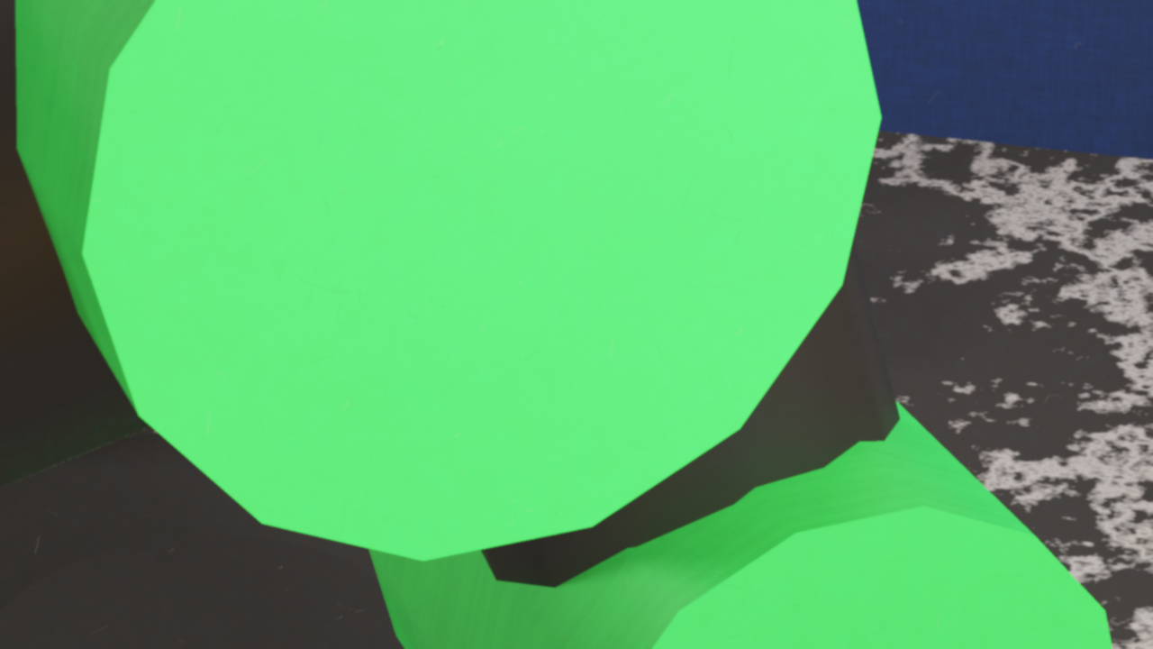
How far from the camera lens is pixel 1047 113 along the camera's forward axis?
1.538 m

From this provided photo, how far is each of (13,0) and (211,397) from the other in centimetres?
5.9

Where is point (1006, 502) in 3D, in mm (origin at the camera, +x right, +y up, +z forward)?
(124, -51, 1023)

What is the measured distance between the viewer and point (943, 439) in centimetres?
105.8

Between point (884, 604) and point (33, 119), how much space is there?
0.206m

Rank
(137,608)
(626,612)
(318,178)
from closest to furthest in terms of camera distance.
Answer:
(318,178) < (626,612) < (137,608)

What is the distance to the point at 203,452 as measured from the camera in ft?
1.424

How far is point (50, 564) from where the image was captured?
997 millimetres

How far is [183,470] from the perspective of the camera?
1.029 metres

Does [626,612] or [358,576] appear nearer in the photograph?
[626,612]

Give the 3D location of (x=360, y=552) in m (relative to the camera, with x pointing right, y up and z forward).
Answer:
(-0.061, -0.064, 0.997)

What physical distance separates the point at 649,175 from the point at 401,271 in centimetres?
3.4

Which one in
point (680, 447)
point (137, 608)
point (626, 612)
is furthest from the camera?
point (137, 608)

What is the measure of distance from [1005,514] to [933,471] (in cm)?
1.5

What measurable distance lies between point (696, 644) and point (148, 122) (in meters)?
0.196

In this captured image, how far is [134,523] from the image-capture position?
1013mm

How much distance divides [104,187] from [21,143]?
1.32 inches

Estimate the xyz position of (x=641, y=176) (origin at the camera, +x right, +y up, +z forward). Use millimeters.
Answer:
(8, 18, 441)

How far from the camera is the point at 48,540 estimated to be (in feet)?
3.291

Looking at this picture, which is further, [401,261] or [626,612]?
[626,612]

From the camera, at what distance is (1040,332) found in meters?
1.121

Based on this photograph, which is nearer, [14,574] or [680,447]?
[680,447]

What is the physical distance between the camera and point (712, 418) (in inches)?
18.08
